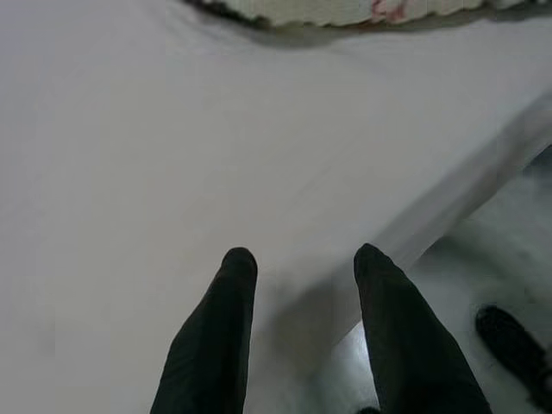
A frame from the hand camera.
Give me the range from the camera to the spot at pixel (329, 285). Answer in centimetres. -> ~27.8 cm.
In this picture, how far from the camera is the spot at pixel (197, 183)? Answer in centimetres. -> ~31.3 cm.
Find the depth of the spot at pixel (392, 122). Answer in centimetres. -> ~28.9 cm.
Estimate how far from the lens the spot at pixel (369, 28) is. Answer in centimetres. -> ~31.5 cm.
Need the farther of the spot at pixel (393, 288) and the spot at pixel (478, 121) from the camera. -> The spot at pixel (478, 121).
depth from camera for the spot at pixel (266, 147)
Answer in centimetres. -> ~30.5 cm.
How far apart are the spot at pixel (197, 183) and the spot at pixel (369, 28) in real space, point to point? Answer in centimetres. -> ~20.7 cm.
How far does the spot at pixel (266, 147) sit from the spot at pixel (329, 285)? Answer in centimetres. -> ~12.7 cm.
